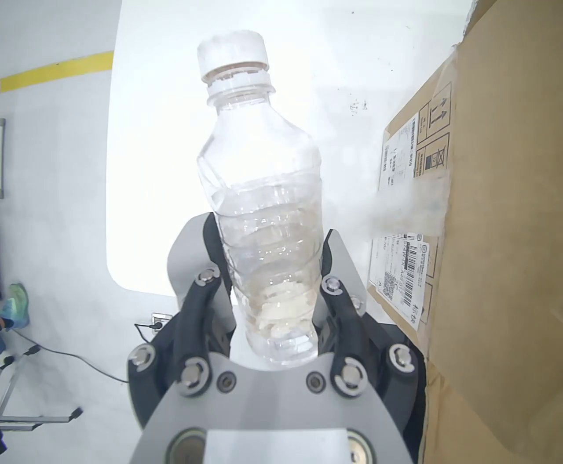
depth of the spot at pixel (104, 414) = 109.5 centimetres
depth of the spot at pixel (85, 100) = 99.9 centimetres
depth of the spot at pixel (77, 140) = 101.3 centimetres
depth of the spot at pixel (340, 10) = 28.2 centimetres
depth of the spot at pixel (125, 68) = 33.3 centimetres
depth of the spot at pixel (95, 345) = 107.8 centimetres
